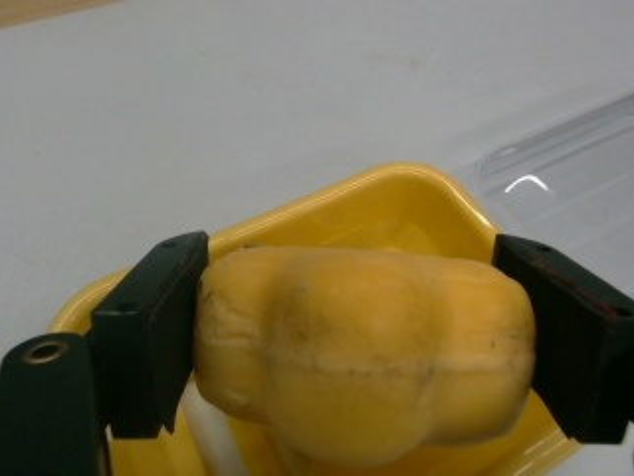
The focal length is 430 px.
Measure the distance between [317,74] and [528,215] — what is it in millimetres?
120

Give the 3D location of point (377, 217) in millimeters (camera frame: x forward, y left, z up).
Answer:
(147, -20, 7)

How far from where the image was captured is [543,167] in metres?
0.19

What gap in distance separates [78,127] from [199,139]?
0.06 m

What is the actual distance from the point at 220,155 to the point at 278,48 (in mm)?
79

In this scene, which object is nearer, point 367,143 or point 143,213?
point 143,213

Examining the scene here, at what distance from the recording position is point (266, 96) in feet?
0.68

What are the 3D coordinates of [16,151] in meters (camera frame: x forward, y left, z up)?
(0.183, 0.131, 0.037)

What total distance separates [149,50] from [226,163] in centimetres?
9.0

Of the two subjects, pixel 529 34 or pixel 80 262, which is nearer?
pixel 80 262

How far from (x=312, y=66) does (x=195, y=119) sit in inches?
2.66

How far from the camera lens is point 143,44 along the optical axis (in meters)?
0.22

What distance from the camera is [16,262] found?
0.15 meters

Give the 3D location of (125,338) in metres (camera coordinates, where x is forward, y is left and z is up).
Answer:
(0.064, 0.029, -0.015)

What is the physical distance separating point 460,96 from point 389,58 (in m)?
0.04

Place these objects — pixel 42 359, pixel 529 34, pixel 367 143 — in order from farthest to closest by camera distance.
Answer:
pixel 529 34 → pixel 367 143 → pixel 42 359

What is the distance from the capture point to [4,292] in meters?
0.15

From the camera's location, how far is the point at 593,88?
0.22 m

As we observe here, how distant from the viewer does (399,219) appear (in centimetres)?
15.0

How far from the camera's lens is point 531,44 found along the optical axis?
0.24 metres

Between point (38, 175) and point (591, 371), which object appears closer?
point (591, 371)

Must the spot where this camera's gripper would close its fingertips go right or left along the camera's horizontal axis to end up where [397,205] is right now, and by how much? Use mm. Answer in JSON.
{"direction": "right", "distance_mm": 20}

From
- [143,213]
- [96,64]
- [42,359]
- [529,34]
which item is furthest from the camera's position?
[529,34]

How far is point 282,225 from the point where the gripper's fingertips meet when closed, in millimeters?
25

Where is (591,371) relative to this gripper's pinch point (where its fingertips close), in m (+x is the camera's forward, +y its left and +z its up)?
(-0.045, -0.036, -0.014)

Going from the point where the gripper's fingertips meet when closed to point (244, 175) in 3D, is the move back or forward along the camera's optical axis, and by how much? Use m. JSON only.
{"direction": "forward", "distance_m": 0.068}

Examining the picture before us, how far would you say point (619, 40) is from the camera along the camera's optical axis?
24.4 cm
